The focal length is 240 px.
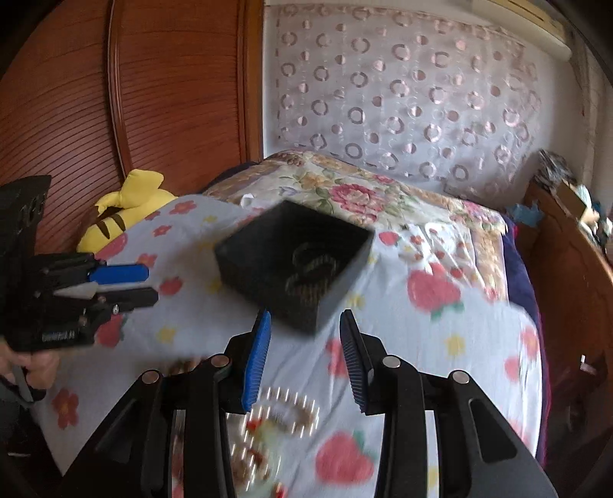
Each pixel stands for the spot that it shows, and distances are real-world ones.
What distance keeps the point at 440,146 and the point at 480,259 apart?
1254mm

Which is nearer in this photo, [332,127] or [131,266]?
[131,266]

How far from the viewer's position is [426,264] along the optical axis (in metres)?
0.651

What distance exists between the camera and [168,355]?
0.192 metres

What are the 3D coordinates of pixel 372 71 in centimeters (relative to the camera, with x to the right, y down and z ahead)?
(52.1, -145.8, 135.9)

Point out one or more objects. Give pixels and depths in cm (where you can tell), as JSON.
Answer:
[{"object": "blurred beaded bracelet", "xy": [284, 416]}, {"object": "wooden headboard", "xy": [134, 96], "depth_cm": 52.3}]

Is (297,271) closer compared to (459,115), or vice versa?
(297,271)

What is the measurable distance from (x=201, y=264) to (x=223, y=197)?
0.682 meters

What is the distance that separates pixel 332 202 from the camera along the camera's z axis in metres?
0.960

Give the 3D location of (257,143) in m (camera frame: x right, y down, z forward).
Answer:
(-0.464, -1.113, 2.076)

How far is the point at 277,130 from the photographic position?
2040mm

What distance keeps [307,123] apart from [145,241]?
1.981 m

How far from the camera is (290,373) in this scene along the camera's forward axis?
19.1cm

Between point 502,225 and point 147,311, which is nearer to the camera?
point 147,311

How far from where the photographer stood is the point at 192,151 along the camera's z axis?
0.915 m

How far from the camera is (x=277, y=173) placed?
3.599ft

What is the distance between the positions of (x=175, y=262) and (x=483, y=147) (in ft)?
6.765

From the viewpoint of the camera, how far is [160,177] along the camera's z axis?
0.588 m
